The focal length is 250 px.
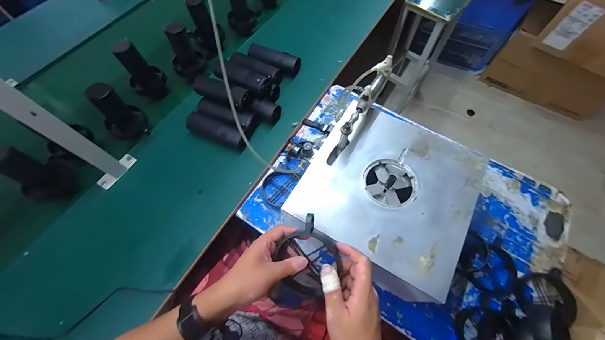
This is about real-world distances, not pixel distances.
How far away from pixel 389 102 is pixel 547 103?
97.6 centimetres

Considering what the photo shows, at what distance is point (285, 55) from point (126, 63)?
43.8 cm

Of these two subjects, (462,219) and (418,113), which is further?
(418,113)

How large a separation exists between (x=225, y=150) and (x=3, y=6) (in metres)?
2.189

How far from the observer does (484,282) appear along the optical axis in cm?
54.6

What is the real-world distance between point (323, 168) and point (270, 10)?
779 mm

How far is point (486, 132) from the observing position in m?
1.560

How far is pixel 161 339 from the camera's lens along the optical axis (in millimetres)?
354

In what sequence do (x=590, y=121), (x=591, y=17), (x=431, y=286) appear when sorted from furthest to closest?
(x=590, y=121)
(x=591, y=17)
(x=431, y=286)

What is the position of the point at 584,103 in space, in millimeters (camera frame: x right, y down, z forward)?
(1658, -392, 1492)

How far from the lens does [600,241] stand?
145.3cm

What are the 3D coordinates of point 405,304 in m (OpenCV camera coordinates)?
(0.216, 0.281, 0.531)

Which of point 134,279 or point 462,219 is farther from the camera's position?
point 134,279

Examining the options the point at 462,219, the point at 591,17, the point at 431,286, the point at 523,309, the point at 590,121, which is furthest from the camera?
the point at 590,121

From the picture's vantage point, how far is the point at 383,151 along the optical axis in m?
0.518

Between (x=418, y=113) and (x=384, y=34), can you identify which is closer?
(x=384, y=34)

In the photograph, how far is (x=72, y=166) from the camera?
668mm

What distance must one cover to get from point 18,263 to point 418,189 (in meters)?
0.875

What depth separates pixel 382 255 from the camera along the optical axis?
1.399ft

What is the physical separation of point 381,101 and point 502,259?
1.390 meters

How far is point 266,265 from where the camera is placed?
1.210 ft

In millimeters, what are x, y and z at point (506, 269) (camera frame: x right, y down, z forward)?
(448, 218, 558)

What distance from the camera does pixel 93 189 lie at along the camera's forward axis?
650mm
